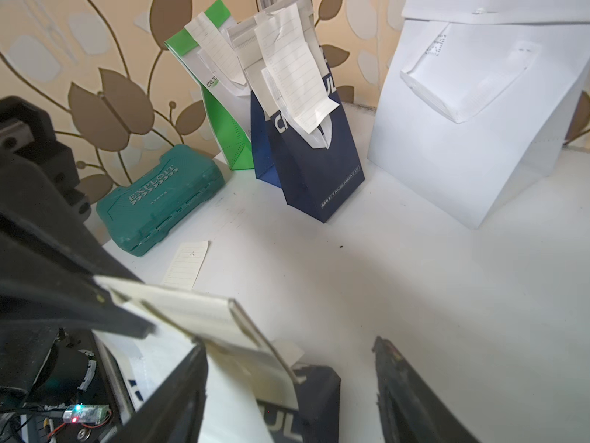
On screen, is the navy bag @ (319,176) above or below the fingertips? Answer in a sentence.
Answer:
The navy bag @ (319,176) appears above the fingertips in the picture.
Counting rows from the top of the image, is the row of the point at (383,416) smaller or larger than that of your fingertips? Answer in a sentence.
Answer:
The row number is larger for the point at (383,416).
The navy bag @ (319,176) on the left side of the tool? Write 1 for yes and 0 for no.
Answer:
0
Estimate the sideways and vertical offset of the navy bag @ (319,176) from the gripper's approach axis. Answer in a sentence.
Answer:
To line the gripper up with the navy bag @ (319,176) in its own frame, it should move 4.9 cm right and 3.6 cm down.
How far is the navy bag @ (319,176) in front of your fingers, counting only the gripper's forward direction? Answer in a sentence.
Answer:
The forward offset of the navy bag @ (319,176) from the gripper's fingertips along the approach axis is 32.2 cm.
